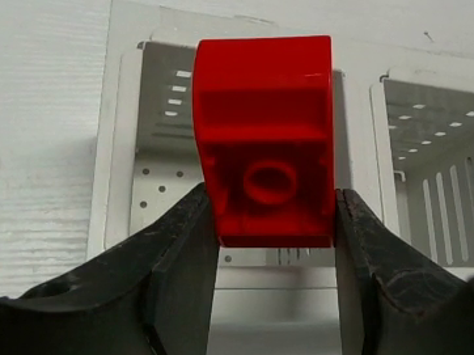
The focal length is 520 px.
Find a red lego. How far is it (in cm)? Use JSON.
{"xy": [261, 89], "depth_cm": 11.5}
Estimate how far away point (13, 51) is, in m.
0.285
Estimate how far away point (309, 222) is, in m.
0.135
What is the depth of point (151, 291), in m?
0.078
